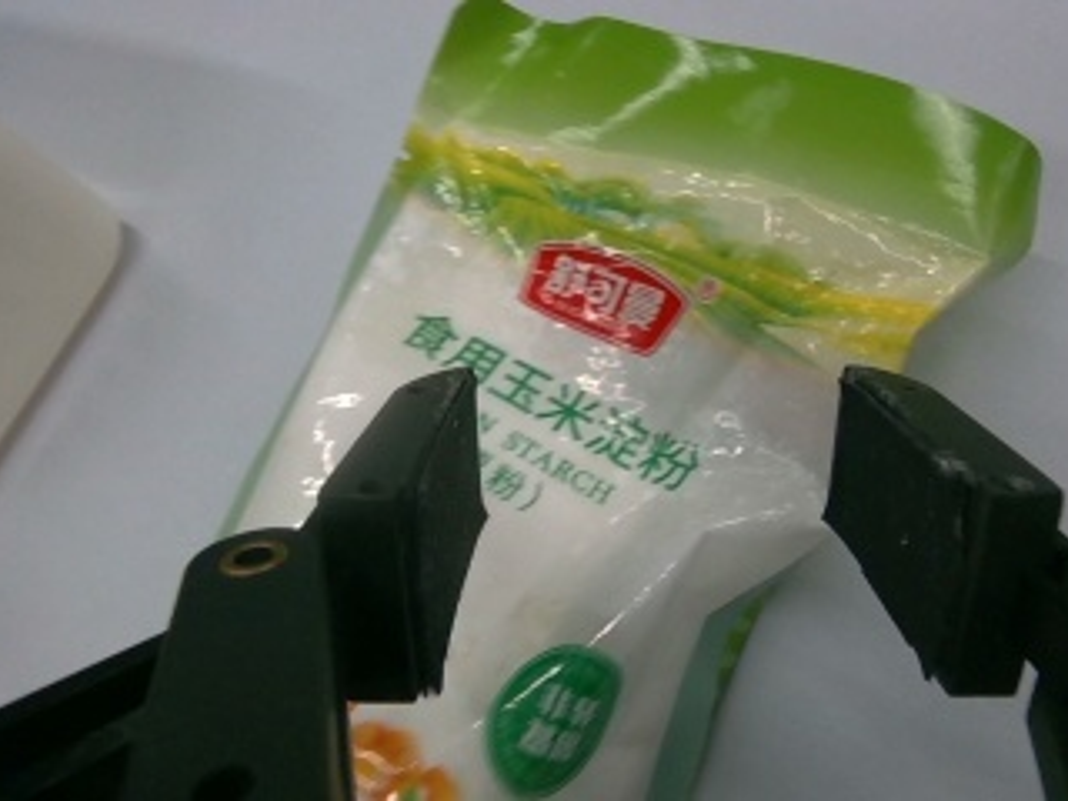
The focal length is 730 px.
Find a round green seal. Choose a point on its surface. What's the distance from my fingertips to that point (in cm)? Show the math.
Where the fingertips would meet: pixel (673, 442), depth ≈ 11.2 cm
Round green seal: pixel (555, 702), depth ≈ 14.2 cm
Forward = object depth - fingertip depth = 14.2 - 11.2 = 3.0 cm
Right of the fingertips ≈ -2.1 cm
Down from the fingertips ≈ 5.3 cm
Distance = √(forward² + right² + down²) = √(3.0² + (-2.1)² + 5.3²) = 6.4 cm
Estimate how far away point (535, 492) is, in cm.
15.6
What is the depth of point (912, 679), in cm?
14.2
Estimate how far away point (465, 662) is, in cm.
14.9
